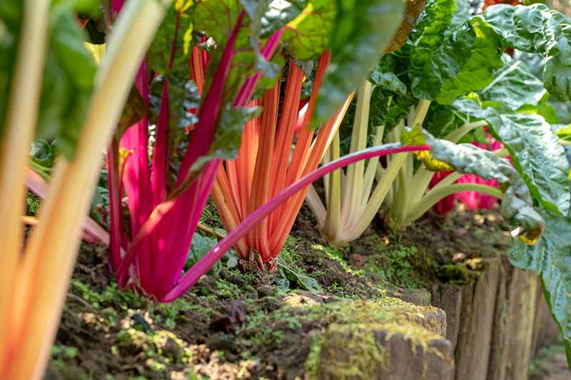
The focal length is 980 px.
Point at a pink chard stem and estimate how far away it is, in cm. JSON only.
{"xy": [272, 206], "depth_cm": 109.8}
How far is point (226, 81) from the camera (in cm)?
107.4
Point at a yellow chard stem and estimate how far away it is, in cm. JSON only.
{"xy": [355, 146], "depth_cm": 162.7}
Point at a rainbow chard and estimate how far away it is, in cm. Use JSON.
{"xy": [273, 167], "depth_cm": 132.9}
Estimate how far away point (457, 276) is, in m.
1.79
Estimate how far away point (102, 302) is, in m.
1.05
